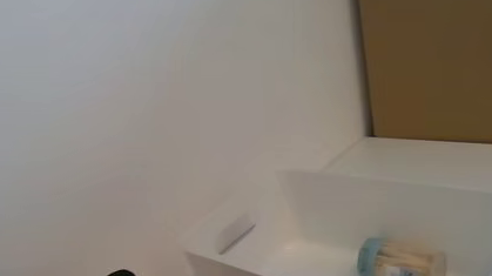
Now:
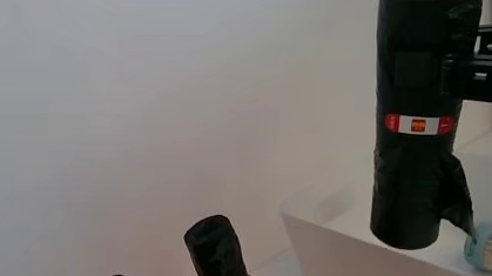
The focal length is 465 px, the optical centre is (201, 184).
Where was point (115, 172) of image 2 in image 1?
[0, 227]
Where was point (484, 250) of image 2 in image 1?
[375, 266]
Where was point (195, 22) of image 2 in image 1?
[77, 57]
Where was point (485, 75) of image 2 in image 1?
moved
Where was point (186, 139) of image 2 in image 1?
[77, 181]
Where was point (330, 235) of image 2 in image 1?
[237, 273]
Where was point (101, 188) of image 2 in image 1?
out of view
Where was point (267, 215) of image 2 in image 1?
[168, 247]
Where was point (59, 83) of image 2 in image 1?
out of view
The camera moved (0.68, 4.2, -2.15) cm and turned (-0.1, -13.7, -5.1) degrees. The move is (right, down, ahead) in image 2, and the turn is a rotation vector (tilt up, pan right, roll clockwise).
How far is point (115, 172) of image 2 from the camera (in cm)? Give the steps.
Same point in image 1: (0, 227)
Lens distortion: small
With the camera's turn undone = (0, 227) rotated by (0.1, 13.7, 5.1) degrees = (119, 211)
Parallax in y = 211 - 172 = 39 px
Pixels from centre = 211 - 184 = 27 px
Depth = (focal length · move down - pixels from centre · move ahead) / parallax = (465 · 4.2 - 27 · (-2.15)) / 39 = (1953 - (-58.05)) / 39 = 2011.05 / 39 = 51.6 cm
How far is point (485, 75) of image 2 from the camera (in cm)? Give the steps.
Same point in image 1: it moved, so can't triangulate
Depth by eye ≈ 22.3 cm
